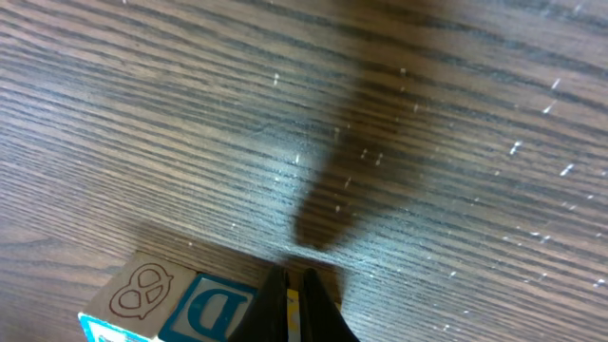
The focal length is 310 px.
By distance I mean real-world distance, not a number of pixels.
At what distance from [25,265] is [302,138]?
182 millimetres

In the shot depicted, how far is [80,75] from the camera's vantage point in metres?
0.092

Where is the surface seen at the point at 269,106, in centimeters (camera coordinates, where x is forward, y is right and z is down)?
(8.2, -0.8, -1.7)

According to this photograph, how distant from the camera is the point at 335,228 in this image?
0.097 meters

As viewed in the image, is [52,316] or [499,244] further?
[52,316]

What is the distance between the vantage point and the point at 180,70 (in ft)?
0.272

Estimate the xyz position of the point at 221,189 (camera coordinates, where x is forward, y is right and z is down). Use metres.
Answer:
(0.101, -0.026, 0.007)

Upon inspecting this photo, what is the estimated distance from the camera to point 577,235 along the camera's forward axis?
7.9 cm

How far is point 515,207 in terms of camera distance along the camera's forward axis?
0.259 ft

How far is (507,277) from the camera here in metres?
0.091

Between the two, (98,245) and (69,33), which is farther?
(98,245)

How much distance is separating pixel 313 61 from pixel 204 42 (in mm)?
28

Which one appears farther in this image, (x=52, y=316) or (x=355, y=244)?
(x=52, y=316)

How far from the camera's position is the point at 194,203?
0.354 feet

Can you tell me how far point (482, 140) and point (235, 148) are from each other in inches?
2.57

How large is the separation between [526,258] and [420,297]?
3.4 centimetres

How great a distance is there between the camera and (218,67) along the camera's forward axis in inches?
3.14
